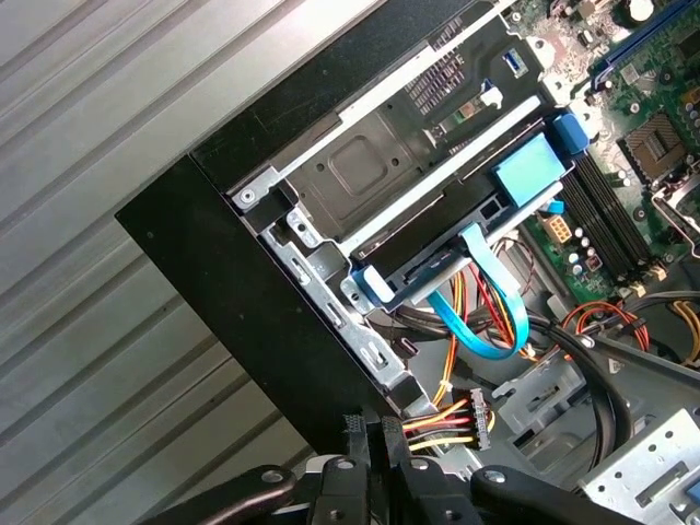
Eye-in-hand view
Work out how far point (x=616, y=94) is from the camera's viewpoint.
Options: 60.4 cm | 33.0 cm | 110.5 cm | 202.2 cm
33.0 cm
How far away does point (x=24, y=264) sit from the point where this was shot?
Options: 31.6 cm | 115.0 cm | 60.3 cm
31.6 cm
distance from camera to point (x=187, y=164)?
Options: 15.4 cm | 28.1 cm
15.4 cm
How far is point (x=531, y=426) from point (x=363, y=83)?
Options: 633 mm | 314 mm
314 mm
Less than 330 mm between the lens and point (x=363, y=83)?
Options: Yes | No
Yes
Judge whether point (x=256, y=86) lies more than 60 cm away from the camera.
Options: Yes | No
No
